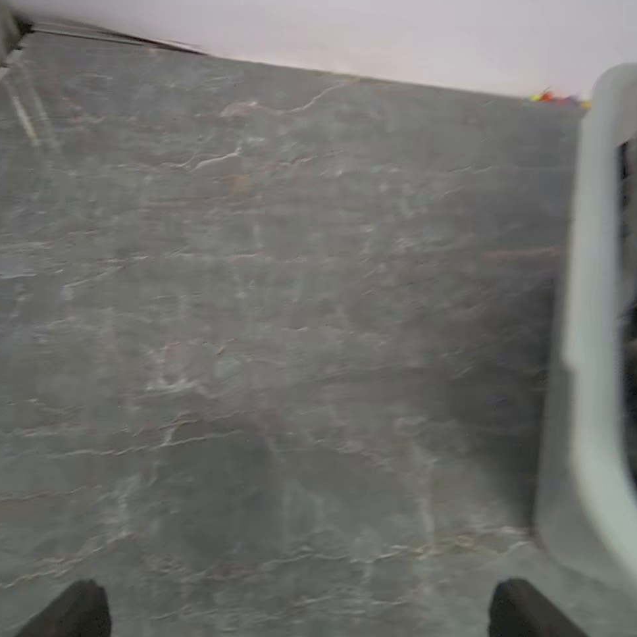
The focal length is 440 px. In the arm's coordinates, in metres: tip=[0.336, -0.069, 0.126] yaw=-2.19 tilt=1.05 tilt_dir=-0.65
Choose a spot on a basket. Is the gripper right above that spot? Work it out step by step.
Basket: pixel (578, 345)
Going straight down, the gripper lands at: (273, 633)
Gap right in the picture ≈ 0.097 m
Gap up in the picture ≈ 0.072 m
Picture right, in the arm's axes = (cos(yaw), sin(yaw)) = (cos(-2.19), sin(-2.19)) = (-0.580, -0.814)
Picture up, in the arm's axes = (-sin(yaw), cos(yaw)) = (0.814, -0.580)
Move = gap right * picture right + gap up * picture up = 0.097 * (-0.580, -0.814) + 0.072 * (0.814, -0.580) = (0.002, -0.121) m
New position = tip + move = (0.336, -0.069) + (0.002, -0.121) = (0.338, -0.190) m
Length of the move = sqrt(0.002^2 + (-0.121)^2) = 0.121 m
Lined up (within 0.02 m)? 0.121 >= 0.02, so no
